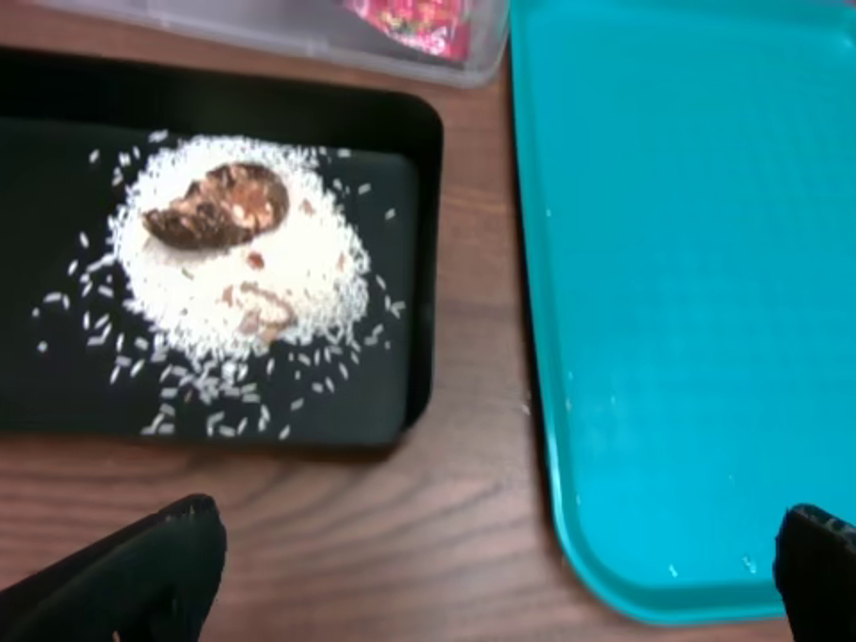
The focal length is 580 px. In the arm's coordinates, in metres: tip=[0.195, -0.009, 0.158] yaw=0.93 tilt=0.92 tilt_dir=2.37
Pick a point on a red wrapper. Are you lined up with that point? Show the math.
Red wrapper: pixel (443, 32)
Going straight down, the gripper lands at: (430, 573)
Gap right in the image ~ -0.013 m, ignoring height (the point only appears right of the landing spot because of the viewpoint)
Gap up in the image ~ 0.290 m
Image right, in the arm's axes = (cos(yaw), sin(yaw)) = (cos(0.93), sin(0.93)) = (0.598, 0.802)
Image up, in the arm's axes = (-sin(yaw), cos(yaw)) = (-0.802, 0.598)
Move = gap right * image right + gap up * image up = -0.013 * (0.598, 0.802) + 0.290 * (-0.802, 0.598) = (-0.240, 0.163) m
Goal = tip + move = (0.195, -0.009) + (-0.240, 0.163) = (-0.045, 0.154) m
Length of the move = sqrt((-0.240)**2 + 0.163**2) = 0.290 m
Lined up (within 0.02 m)? 0.290 >= 0.02, so no
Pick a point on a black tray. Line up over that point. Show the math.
Black tray: pixel (75, 100)
Going straight down, the gripper lands at: (430, 573)
Gap right in the image ~ -0.196 m
Gap up in the image ~ 0.216 m
Image right, in the arm's axes = (cos(yaw), sin(yaw)) = (cos(0.93), sin(0.93)) = (0.598, 0.802)
Image up, in the arm's axes = (-sin(yaw), cos(yaw)) = (-0.802, 0.598)
Move = gap right * image right + gap up * image up = -0.196 * (0.598, 0.802) + 0.216 * (-0.802, 0.598) = (-0.290, -0.028) m
Goal = tip + move = (0.195, -0.009) + (-0.290, -0.028) = (-0.095, -0.037) m
Length of the move = sqrt((-0.290)**2 + (-0.028)**2) = 0.291 m
Lined up before the move (within 0.02 m)? 0.291 >= 0.02, so no
